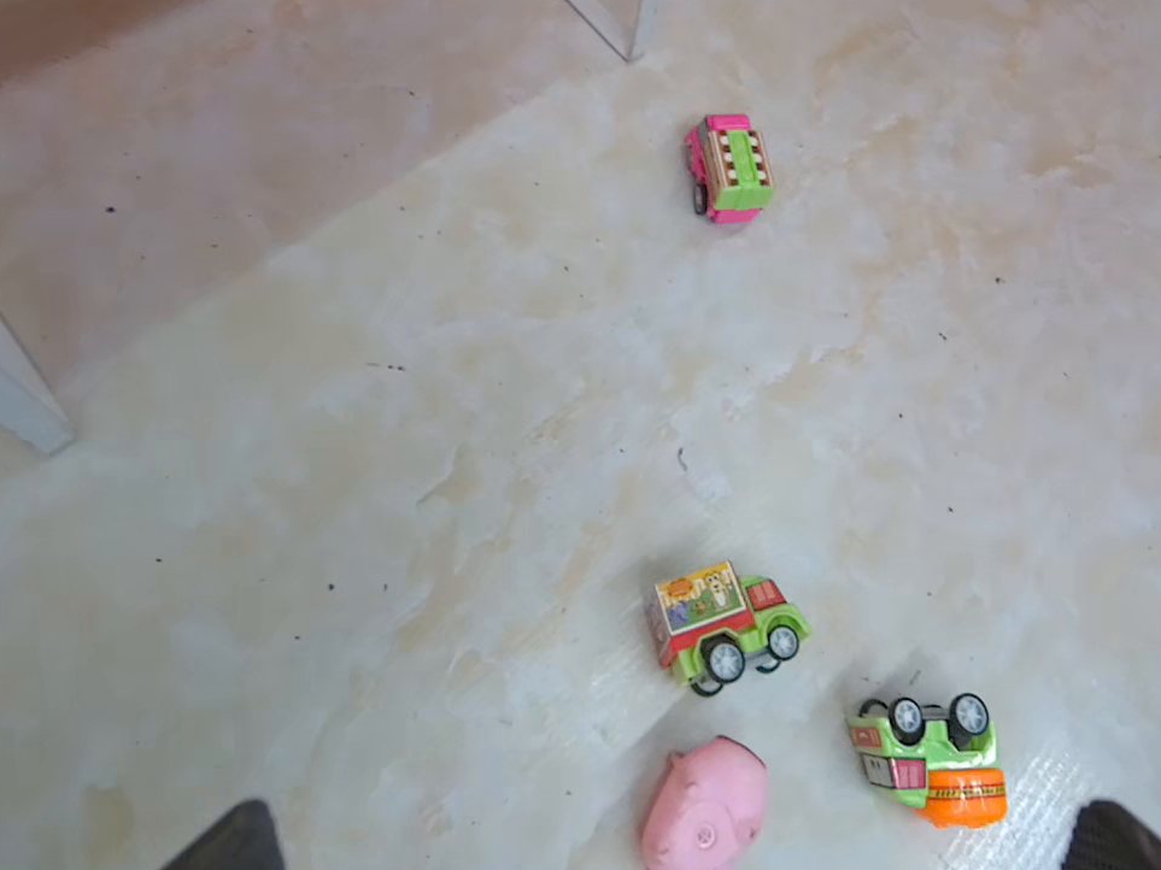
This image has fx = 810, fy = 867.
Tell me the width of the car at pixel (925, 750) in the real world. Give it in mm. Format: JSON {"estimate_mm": 45}
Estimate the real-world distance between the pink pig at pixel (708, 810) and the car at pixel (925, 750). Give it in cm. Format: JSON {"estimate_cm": 7.7}
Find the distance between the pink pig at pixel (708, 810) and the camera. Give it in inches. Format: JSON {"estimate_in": 9.9}
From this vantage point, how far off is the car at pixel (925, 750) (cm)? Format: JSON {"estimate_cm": 27.1}
